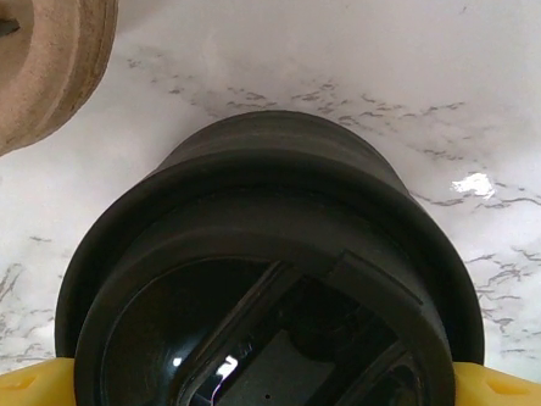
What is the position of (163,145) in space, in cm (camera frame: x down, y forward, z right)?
(-1.9, 15.5, -3.5)

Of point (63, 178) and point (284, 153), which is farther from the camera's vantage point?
point (63, 178)

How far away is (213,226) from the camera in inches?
3.10

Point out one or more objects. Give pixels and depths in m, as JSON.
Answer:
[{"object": "top lid", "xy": [258, 383], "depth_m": 0.091}]

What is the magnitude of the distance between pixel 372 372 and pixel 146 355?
0.04 meters

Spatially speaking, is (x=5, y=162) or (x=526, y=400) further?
(x=5, y=162)

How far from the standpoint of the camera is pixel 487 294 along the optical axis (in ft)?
0.54

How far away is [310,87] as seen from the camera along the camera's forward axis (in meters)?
0.14

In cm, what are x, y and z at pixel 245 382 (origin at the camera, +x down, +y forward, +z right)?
(3.4, 9.1, -0.5)

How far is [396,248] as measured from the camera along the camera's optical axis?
0.299ft

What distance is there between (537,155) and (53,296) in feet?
0.57

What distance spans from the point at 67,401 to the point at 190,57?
10.0 cm

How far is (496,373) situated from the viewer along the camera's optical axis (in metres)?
0.09

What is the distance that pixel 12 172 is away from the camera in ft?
0.54

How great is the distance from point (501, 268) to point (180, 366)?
4.57 inches

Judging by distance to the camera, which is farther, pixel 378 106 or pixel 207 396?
pixel 378 106

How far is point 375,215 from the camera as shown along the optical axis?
0.09 metres

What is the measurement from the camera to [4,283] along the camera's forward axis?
18.1 cm
